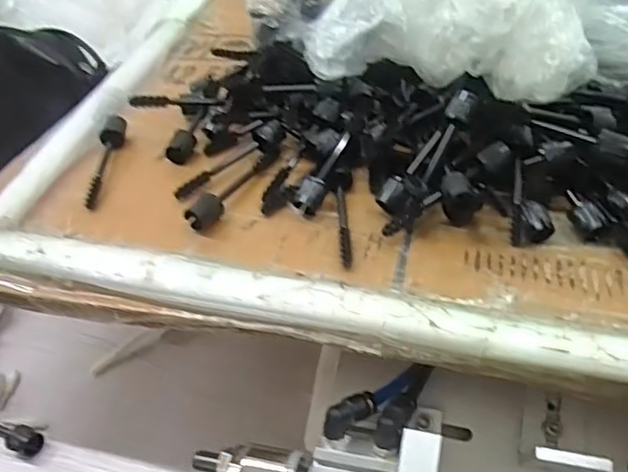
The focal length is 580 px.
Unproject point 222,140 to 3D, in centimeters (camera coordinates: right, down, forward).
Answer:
(-6.6, -6.9, 42.8)

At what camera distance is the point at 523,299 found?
297mm

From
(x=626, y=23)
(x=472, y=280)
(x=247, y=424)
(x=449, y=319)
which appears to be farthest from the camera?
(x=247, y=424)

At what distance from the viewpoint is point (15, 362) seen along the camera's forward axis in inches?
18.91

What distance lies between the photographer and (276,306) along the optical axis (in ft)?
0.979

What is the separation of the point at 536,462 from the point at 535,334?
11.9cm

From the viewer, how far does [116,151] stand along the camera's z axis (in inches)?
16.96

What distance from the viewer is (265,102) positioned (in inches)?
16.64

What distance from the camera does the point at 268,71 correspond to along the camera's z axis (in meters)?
0.469

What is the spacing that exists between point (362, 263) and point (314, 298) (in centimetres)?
4.6

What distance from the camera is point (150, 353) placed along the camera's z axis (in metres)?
0.477

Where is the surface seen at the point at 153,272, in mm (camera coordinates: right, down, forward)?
(-87, 20, 323)

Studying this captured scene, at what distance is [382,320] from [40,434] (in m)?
0.287

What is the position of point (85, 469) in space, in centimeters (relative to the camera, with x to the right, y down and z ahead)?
(-15.8, 16.3, 41.5)

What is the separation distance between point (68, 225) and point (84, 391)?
151 millimetres

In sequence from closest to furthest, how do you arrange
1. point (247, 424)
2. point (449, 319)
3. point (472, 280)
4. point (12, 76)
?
point (449, 319), point (472, 280), point (247, 424), point (12, 76)

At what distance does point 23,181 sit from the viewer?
0.397 meters

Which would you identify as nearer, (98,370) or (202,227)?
(202,227)

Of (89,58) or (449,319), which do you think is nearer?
(449,319)

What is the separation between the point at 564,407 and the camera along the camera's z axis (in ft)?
1.129

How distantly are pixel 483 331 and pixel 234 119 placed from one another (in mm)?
253

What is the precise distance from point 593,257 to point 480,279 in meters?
0.067
